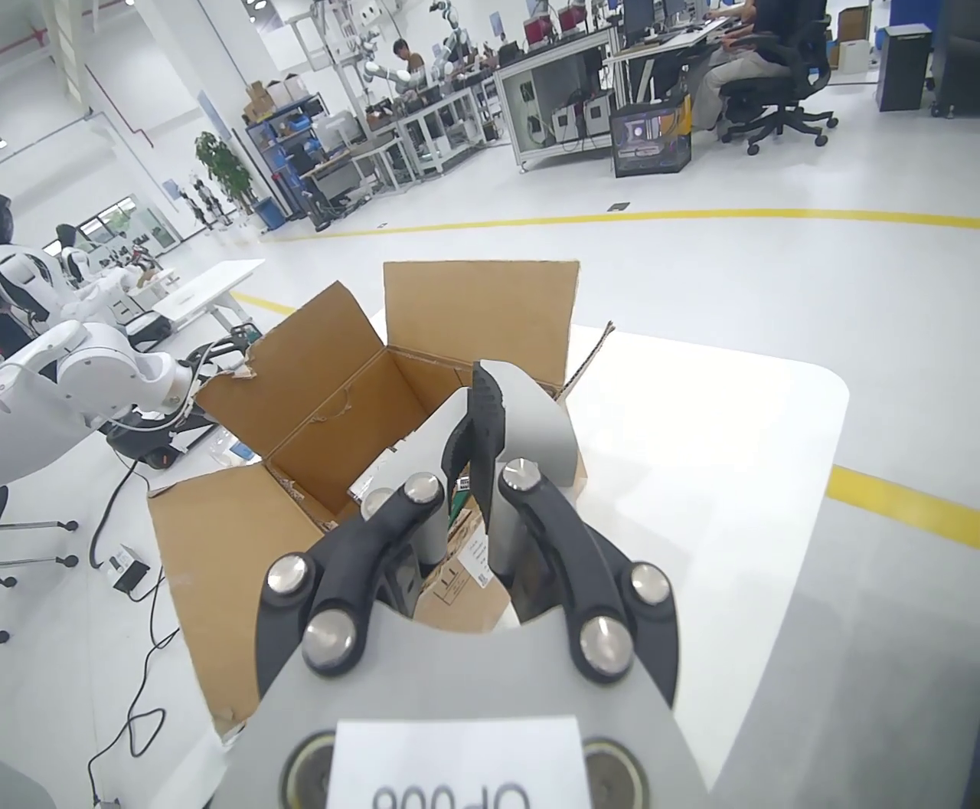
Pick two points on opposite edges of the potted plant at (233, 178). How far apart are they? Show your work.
Actual size ~ 110.0 cm
Opposite edges: (197, 137), (254, 201)
Apparent size = sqrt((254 - 197)**2 + (201 - 137)**2) = 86 px
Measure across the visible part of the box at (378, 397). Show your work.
Actual size ~ 40.2 cm
Opposite edges: (175, 604), (511, 262)
Apparent size = sqrt((511 - 175)**2 + (604 - 262)**2) = 479 px
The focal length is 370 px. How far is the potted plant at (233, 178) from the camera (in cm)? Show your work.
Depth = focal length * actual size / apparent size = 370 * 110.0 / 86 = 473.3 cm
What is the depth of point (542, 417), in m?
0.100
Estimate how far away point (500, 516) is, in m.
0.088
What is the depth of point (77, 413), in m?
0.398
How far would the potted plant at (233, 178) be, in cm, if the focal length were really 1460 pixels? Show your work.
Depth = focal length * actual size / apparent size = 1460 * 110.0 / 86 = 1867.4 cm
